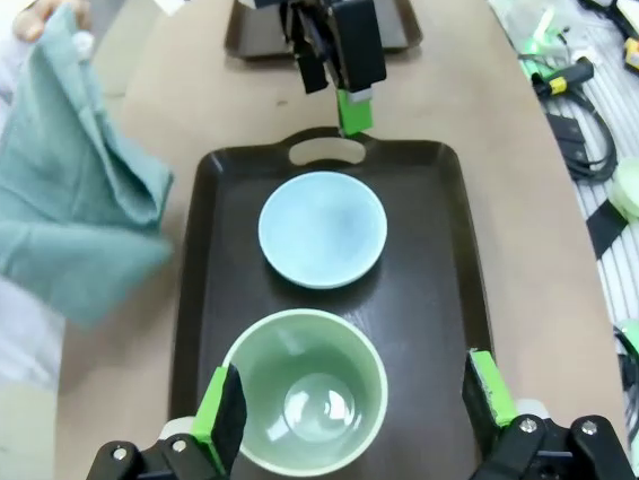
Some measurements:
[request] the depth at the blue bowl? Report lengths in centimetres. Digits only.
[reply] 37.1
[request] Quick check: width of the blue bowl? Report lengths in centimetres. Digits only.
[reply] 11.3
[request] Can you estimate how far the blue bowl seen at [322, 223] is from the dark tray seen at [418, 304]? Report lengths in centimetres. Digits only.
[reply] 11.9
